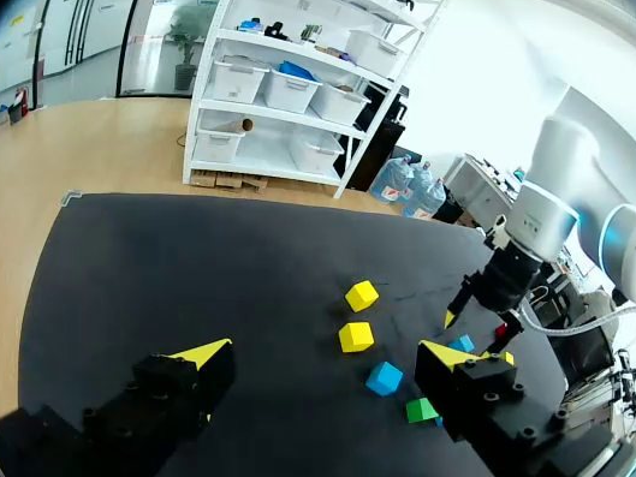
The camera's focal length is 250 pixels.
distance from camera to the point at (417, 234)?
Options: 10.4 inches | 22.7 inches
22.7 inches
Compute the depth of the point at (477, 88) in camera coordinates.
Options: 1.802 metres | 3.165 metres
1.802 metres
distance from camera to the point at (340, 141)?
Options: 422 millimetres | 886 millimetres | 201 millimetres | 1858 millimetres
1858 millimetres
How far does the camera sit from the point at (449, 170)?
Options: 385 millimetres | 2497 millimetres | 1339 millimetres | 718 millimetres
2497 millimetres
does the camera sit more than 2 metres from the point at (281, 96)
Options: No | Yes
No
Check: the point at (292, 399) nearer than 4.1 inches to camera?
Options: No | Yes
No
